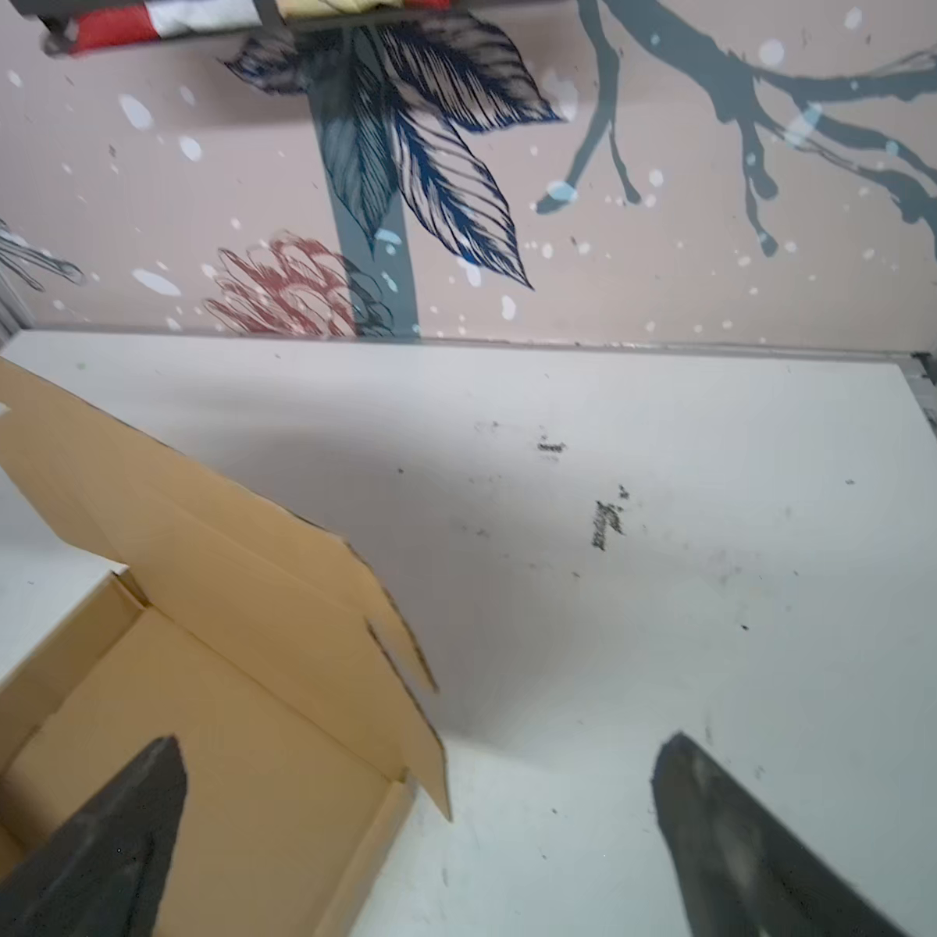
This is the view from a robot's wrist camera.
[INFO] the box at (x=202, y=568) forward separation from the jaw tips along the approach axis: 19.0cm
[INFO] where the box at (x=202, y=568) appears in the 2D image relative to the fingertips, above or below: above
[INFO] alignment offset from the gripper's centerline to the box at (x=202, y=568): left 12.6cm, down 10.5cm
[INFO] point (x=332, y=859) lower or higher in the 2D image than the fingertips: lower
